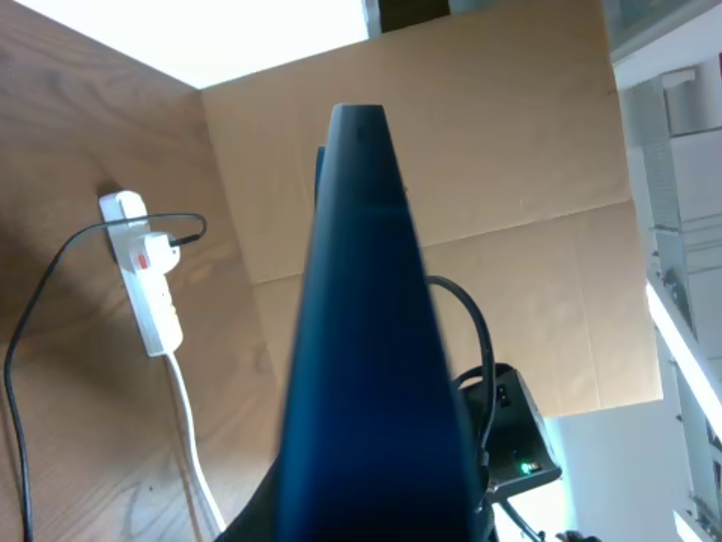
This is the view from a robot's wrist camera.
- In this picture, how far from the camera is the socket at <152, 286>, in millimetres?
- 604 mm
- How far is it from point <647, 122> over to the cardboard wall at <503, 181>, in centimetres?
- 263.6 cm
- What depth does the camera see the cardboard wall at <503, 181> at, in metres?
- 0.935 m
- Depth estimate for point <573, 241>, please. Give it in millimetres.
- 943 mm
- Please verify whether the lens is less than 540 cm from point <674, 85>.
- yes
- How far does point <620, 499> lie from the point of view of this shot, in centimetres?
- 359.0 cm
